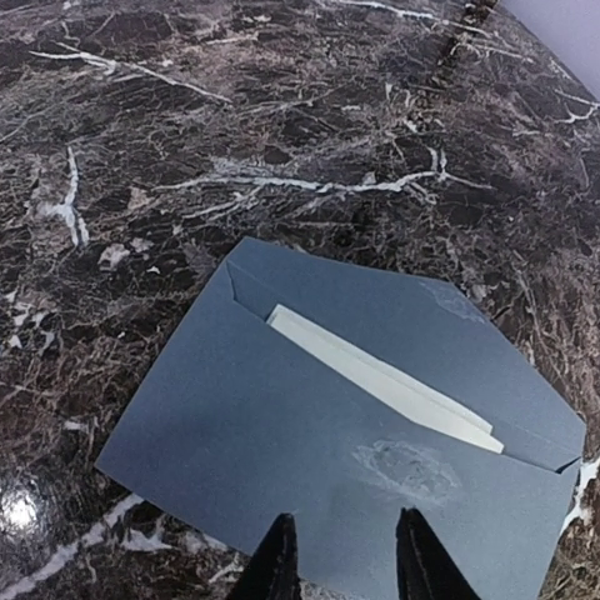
- the envelope @ (245, 428) lateral offset from jaws: Left 0.041m
- forward gap from the fingertips along the gripper's pointing direction to the envelope @ (245, 428): 0.070m
